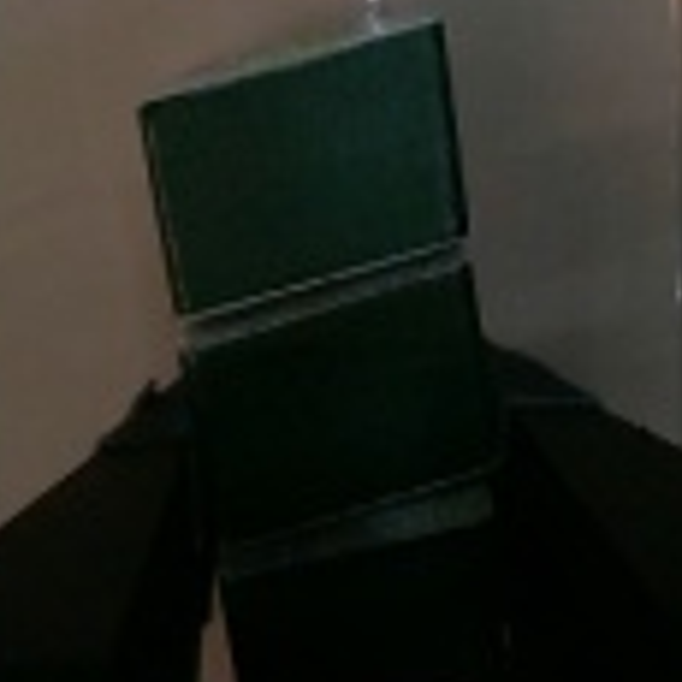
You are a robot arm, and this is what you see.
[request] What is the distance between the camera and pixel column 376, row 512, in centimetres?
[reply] 11
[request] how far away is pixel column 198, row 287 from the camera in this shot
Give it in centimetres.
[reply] 11
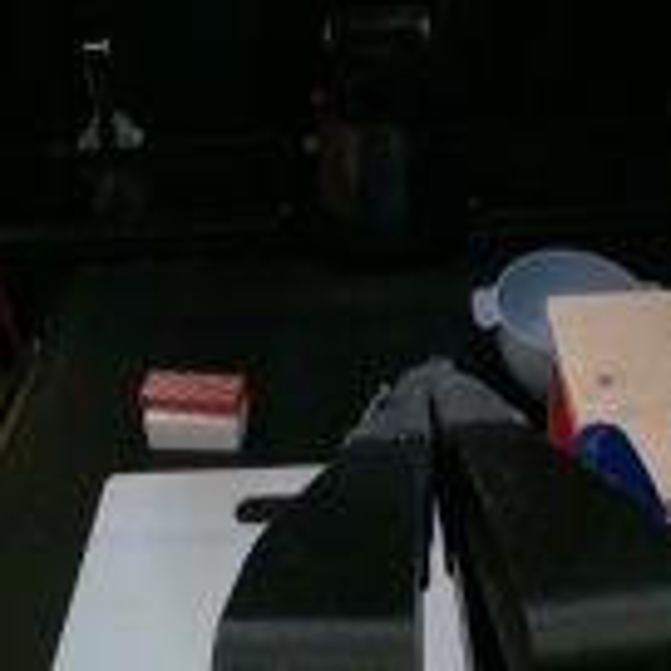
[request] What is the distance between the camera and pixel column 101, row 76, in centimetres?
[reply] 90
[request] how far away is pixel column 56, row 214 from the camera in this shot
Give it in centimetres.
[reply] 86
